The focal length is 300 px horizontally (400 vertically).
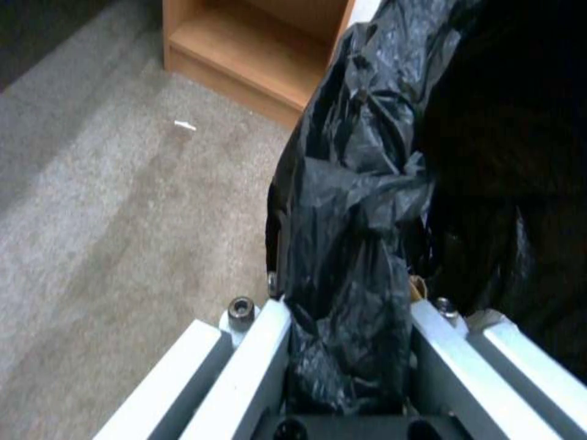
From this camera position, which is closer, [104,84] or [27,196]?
[27,196]

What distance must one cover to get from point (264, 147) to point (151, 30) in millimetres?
422

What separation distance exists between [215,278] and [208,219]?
0.101 m

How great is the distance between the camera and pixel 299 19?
3.034ft

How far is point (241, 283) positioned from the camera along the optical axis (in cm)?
54.6

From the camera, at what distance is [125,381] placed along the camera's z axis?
1.383 feet

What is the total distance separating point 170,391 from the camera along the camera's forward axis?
0.226ft

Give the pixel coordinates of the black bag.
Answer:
(355, 244)

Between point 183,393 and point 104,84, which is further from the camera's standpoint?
point 104,84

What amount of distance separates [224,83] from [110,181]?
0.331 m

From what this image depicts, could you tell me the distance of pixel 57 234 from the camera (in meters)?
0.491

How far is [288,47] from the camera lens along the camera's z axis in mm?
853

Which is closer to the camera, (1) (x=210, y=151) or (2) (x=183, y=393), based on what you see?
(2) (x=183, y=393)

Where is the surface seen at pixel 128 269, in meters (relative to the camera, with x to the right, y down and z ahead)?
(-0.273, 0.062, 0.497)

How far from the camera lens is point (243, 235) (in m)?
0.596

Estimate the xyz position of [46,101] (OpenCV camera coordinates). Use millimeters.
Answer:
(-505, -181, 613)

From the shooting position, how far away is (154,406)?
0.065 m

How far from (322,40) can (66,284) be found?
0.819m
